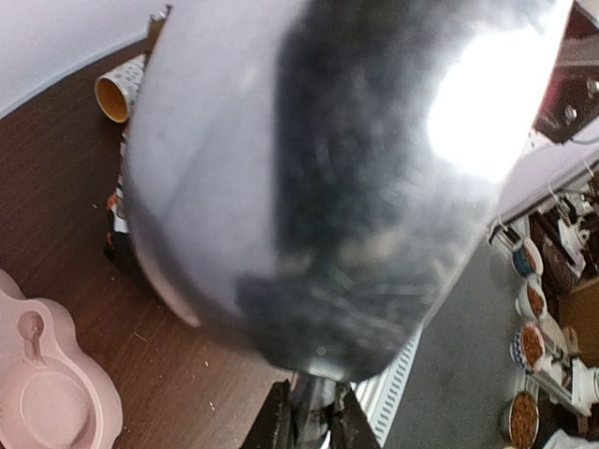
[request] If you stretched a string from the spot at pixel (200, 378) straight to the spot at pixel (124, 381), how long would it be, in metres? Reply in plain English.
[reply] The distance of the spot at pixel (200, 378) from the spot at pixel (124, 381) is about 0.096 m.
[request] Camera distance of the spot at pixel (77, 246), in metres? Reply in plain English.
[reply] In camera coordinates, the spot at pixel (77, 246) has a depth of 0.342 m.
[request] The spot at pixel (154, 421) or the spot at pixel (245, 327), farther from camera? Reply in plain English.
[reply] Ranking the spot at pixel (154, 421) and the spot at pixel (245, 327) by depth, the farther comes out as the spot at pixel (154, 421).
